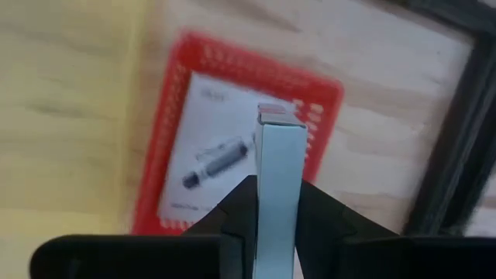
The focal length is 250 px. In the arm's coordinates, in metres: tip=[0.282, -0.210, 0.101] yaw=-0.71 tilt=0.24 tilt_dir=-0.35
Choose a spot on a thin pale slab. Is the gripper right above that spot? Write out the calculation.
Thin pale slab: pixel (280, 167)
Going straight down, the gripper lands at: (240, 137)
Gap right in the picture ≈ -0.007 m, after correcting for the viewing angle (in raw pixels, the point is right of the landing spot)
Gap up in the picture ≈ 0.018 m, after correcting for the viewing angle (in raw pixels, the point is below the landing spot)
Picture right, in the arm's axes = (cos(yaw), sin(yaw)) = (cos(-0.71), sin(-0.71)) = (0.758, -0.652)
Picture up, in the arm's axes = (-sin(yaw), cos(yaw)) = (0.652, 0.758)
Move = gap right * picture right + gap up * picture up = -0.007 * (0.758, -0.652) + 0.018 * (0.652, 0.758) = (0.006, 0.018) m
New position = tip + move = (0.282, -0.210) + (0.006, 0.018) = (0.288, -0.192) m
Length of the move = sqrt(0.006^2 + 0.018^2) = 0.019 m
Lined up (within 0.02 m)? 0.019 < 0.02, so yes
